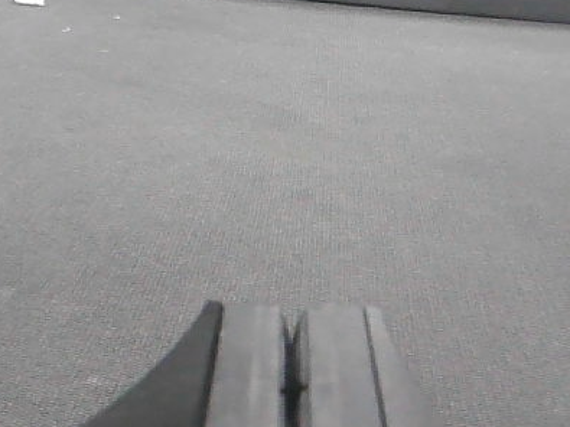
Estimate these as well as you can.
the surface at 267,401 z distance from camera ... 0.088 metres.
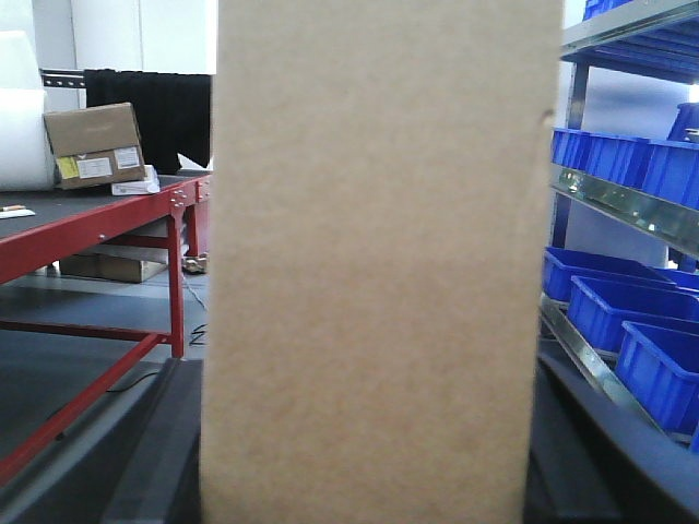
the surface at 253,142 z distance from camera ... 0.072 metres.
